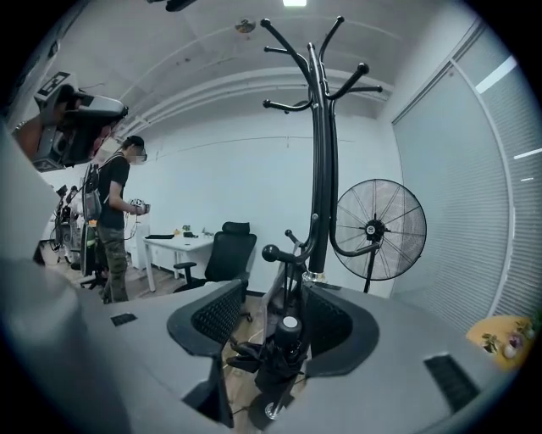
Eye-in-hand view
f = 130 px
How far apart, point to point, are the white desk at pixel (x=174, y=241) and the point at (x=222, y=103), in m? Round it.

2.3

Between the standing fan at pixel (x=376, y=228) and the point at (x=266, y=164), what's the distance, in m? Round it.

1.3

What's farther from the viewpoint: the white desk at pixel (x=174, y=241) or the standing fan at pixel (x=376, y=228)?

white desk

Can you tell how far the point at (x=266, y=164) is from the camera, in m? Round it.

1.5

How far away does the point at (x=200, y=226) sit from the point where this was shot, in m? Round it.

1.7

I wonder if the point at (x=222, y=103) is further away from the camera than the point at (x=310, y=185). Reply YES or NO.

YES

